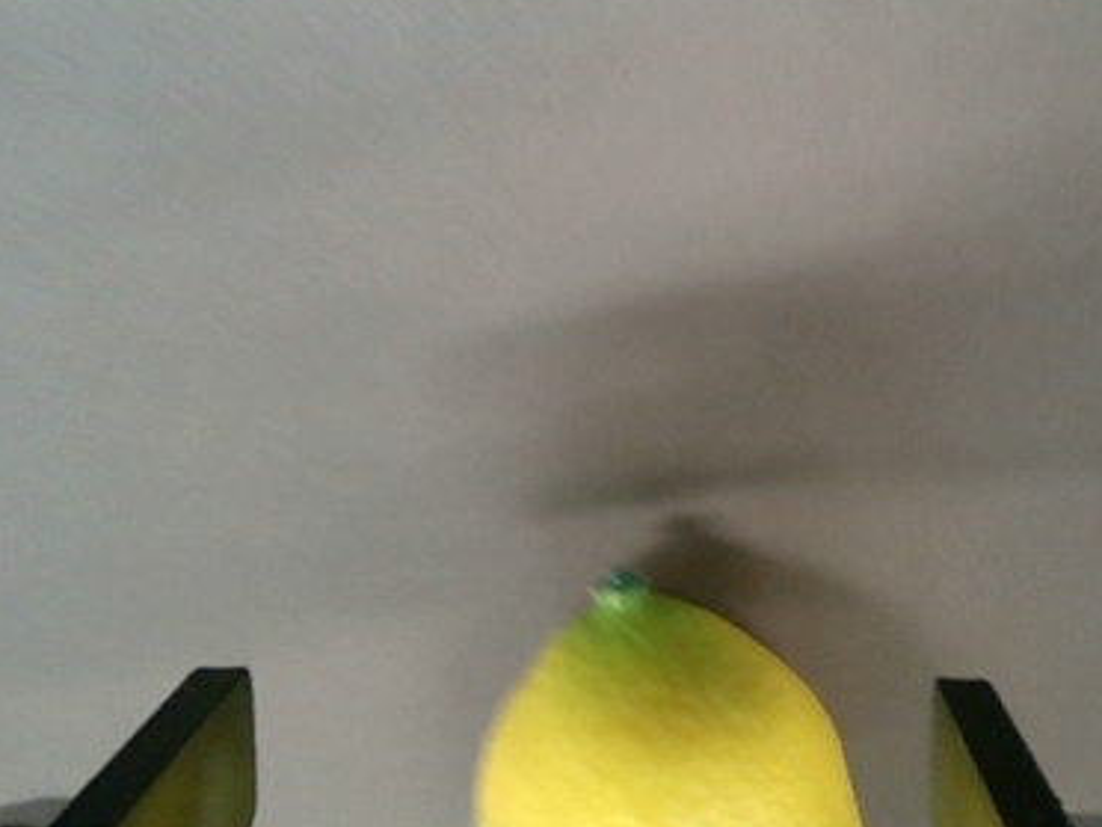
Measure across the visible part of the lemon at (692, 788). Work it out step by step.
Real size ≈ 5.8 cm
Opposite edges: (475, 788), (851, 788)
Apparent size = 851 - 475 = 376 px
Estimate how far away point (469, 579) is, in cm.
20.5
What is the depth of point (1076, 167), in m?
0.158
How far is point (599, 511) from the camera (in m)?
0.195
